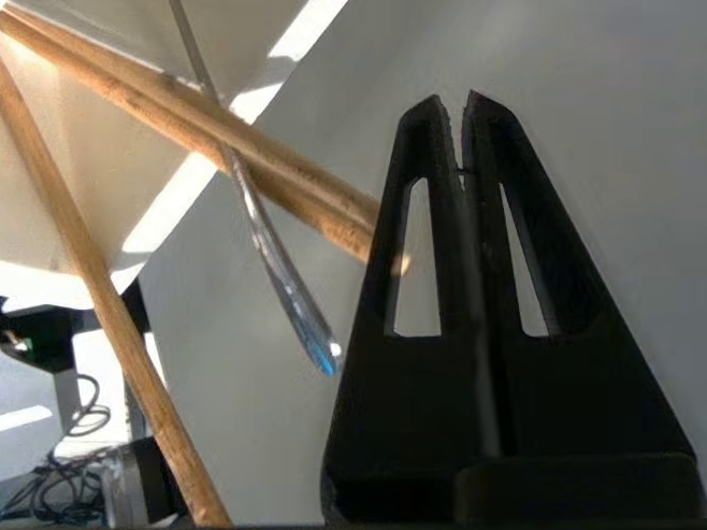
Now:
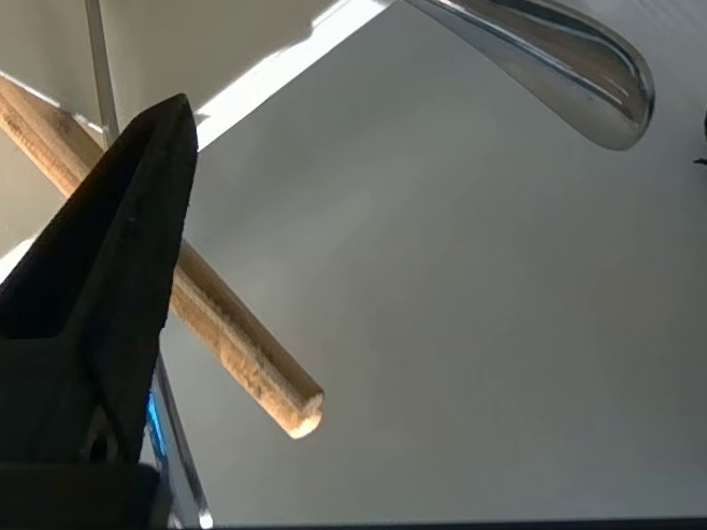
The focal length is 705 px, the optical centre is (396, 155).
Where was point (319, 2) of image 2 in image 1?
out of view
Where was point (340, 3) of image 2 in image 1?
out of view
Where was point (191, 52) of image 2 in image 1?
[257, 8]
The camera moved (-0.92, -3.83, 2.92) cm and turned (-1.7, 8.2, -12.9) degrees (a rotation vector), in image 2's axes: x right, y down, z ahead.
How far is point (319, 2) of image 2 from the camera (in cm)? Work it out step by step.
Match in image 1: out of view, so can't triangulate
Estimated depth ≈ 17.5 cm
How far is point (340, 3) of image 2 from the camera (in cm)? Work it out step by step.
Match in image 1: out of view, so can't triangulate
Estimated depth ≈ 17.3 cm
